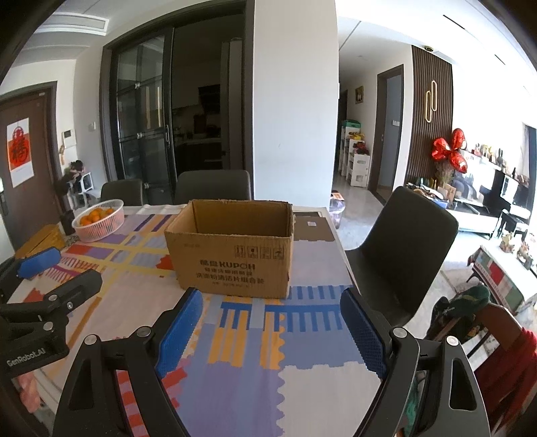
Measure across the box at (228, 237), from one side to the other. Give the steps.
True size: about 20.2 cm
Opposite edges: (226, 294), (230, 200)
Size in the image = sqrt((230 - 226)^2 + (294 - 200)^2) = 94 px
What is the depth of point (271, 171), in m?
1.482
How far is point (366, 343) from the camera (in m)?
0.078
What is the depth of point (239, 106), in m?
1.357
